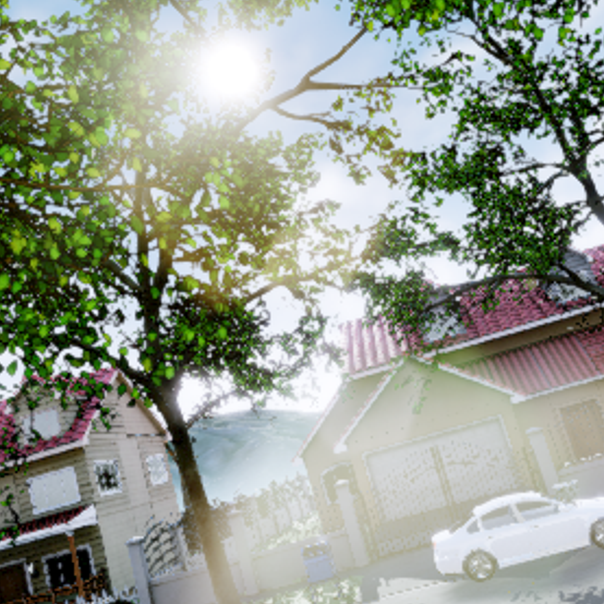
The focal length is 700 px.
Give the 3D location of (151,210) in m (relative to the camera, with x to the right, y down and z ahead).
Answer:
(-1.51, -0.91, 7.13)

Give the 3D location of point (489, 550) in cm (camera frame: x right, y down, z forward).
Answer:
(405, 536, 1470)

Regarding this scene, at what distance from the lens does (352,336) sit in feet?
115

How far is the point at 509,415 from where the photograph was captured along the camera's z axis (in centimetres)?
2419

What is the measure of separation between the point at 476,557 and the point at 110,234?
11.6 m

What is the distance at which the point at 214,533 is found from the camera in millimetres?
18343

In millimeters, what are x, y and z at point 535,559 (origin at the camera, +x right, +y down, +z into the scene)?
(5296, 5841, 15426)

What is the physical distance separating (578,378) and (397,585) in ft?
47.1

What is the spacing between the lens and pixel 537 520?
48.2 ft

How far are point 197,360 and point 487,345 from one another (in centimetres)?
1858

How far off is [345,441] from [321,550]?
323 inches

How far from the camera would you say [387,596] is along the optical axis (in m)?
16.0

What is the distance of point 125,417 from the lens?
31.7m

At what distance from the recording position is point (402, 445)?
81.6 feet

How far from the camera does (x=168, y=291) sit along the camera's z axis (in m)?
7.84

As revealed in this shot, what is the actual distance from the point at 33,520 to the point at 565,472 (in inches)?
777

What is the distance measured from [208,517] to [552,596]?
30.8 ft

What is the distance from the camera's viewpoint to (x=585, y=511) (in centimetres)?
1453
